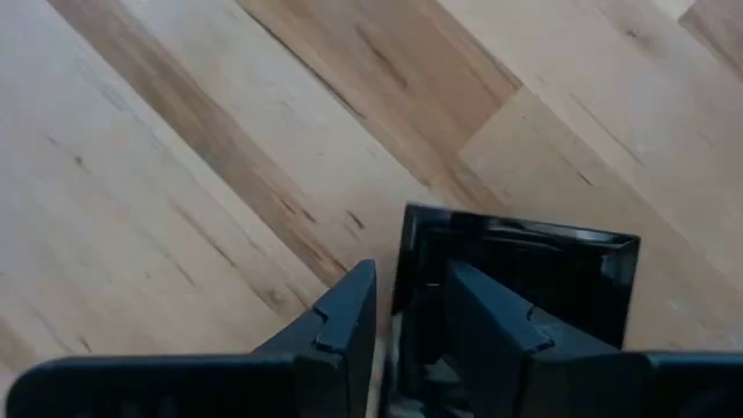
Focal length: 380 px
1. What is the Euclidean distance from the gripper fingertips to the square black plate at pixel (546,285)?
The fingertips are 3.8 centimeters from the square black plate at pixel (546,285).
